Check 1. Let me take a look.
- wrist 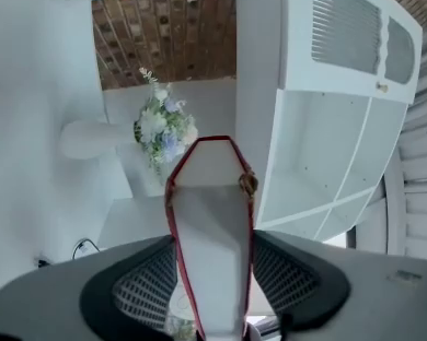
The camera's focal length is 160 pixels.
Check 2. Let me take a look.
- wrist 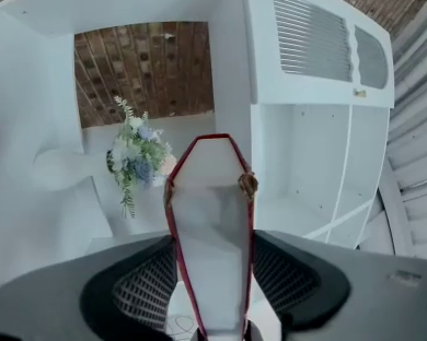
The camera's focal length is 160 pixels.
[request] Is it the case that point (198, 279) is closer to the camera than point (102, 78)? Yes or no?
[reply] yes
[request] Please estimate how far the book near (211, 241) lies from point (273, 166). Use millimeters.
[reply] 598
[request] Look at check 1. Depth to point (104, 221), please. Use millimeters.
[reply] 515
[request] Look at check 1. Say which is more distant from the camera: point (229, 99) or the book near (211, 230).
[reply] point (229, 99)
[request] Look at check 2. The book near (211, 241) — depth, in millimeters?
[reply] 96
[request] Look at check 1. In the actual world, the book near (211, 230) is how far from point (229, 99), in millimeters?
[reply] 1019
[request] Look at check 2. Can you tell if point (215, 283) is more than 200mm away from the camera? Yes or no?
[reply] no
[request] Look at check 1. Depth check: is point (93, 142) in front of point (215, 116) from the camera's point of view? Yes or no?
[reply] yes
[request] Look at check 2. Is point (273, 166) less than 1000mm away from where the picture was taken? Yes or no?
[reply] yes
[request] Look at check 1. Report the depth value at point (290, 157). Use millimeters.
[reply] 692
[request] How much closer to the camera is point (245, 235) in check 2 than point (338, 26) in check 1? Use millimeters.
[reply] 123
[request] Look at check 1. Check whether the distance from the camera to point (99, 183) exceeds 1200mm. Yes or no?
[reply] no
